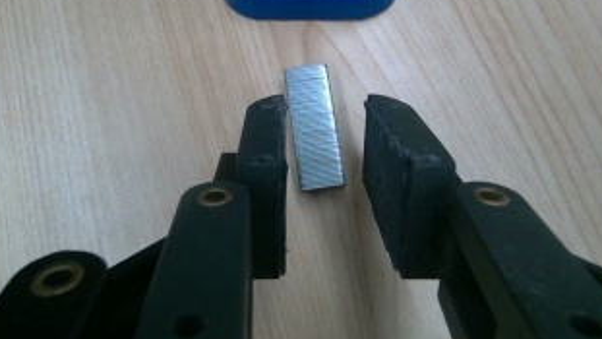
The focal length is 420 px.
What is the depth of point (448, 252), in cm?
6.9
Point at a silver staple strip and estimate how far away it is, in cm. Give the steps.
Position in the image: (318, 155)
Edges: (305, 66), (322, 187)
Apparent size = sqrt((322 - 305)^2 + (187 - 66)^2) = 122 px
Real size: about 3.5 cm
Depth = focal length * real size / apparent size = 420 * 3.5 / 122 = 12.0 cm
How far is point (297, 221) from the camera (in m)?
0.118
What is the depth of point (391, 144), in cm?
7.6
